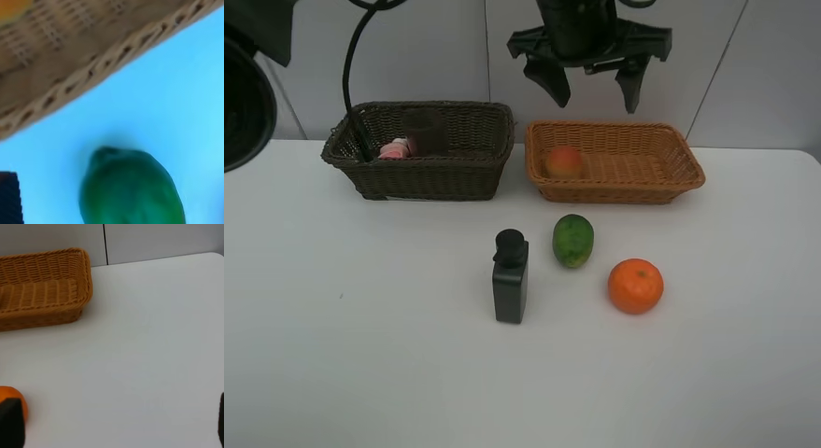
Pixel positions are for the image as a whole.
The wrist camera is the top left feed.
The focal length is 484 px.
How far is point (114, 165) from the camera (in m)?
0.291
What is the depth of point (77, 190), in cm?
31.6
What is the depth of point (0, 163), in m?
0.306
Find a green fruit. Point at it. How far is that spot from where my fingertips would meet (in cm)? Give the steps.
Where the fingertips would meet: at (179, 181), depth: about 12.4 cm
Green fruit: at (132, 204), depth: about 27.8 cm
Forward = object depth - fingertip depth = 27.8 - 12.4 = 15.4 cm
Right of the fingertips: about -2.3 cm
Down from the fingertips: about 5.1 cm
Distance = sqrt(forward^2 + right^2 + down^2) = sqrt(15.4^2 + (-2.3)^2 + 5.1^2) = 16.4 cm
